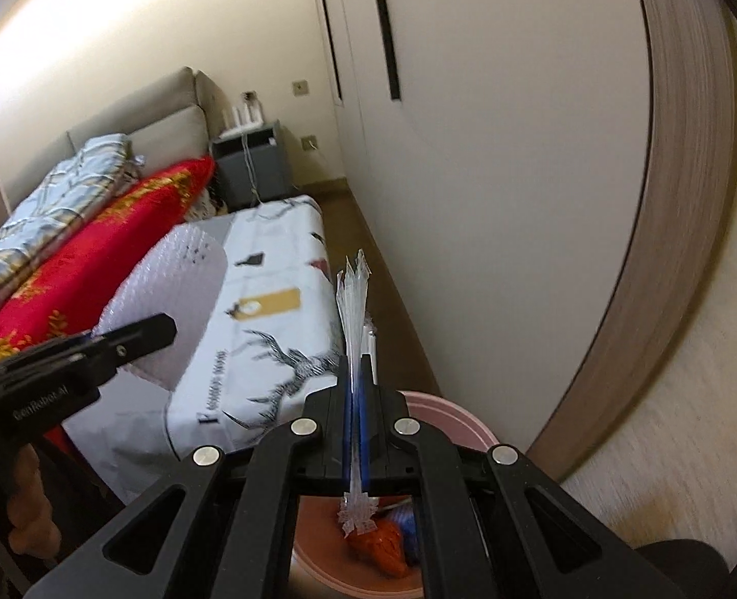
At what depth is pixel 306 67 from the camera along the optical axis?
137.8 cm

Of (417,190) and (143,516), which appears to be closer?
(143,516)

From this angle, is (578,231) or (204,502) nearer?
(204,502)

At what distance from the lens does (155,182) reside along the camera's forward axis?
3.374 feet

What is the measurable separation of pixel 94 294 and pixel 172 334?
58.0 centimetres

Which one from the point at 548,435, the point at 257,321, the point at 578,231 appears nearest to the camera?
the point at 578,231

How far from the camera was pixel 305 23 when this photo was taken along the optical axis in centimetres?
120.8

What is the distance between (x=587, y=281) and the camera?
0.175m

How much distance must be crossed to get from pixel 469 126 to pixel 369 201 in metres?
0.847

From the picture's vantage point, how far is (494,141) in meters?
0.244

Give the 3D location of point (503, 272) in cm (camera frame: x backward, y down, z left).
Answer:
(-29.6, -2.7, -13.6)

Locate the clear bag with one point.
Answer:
[354,307]

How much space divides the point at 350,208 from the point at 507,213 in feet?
4.549

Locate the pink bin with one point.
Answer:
(448, 428)

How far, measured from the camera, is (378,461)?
0.072 meters

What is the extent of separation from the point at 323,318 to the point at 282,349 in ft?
0.255

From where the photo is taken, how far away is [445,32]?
9.43 inches

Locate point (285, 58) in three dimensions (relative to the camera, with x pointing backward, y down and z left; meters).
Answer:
(-1.318, -1.340, 0.444)

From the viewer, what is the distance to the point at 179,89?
3.596ft
